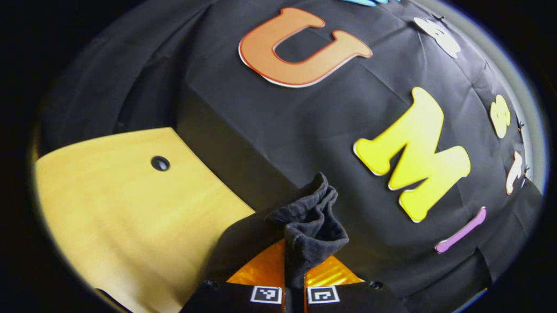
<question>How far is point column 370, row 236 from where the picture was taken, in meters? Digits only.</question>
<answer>0.394</answer>
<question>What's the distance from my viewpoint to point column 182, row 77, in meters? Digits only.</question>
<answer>0.423</answer>
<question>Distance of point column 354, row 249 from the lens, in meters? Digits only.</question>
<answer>0.419</answer>
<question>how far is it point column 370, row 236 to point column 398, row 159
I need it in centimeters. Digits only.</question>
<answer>26.5</answer>
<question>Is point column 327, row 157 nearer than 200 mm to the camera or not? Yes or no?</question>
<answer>No.</answer>
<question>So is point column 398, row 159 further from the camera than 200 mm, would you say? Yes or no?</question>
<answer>Yes.</answer>
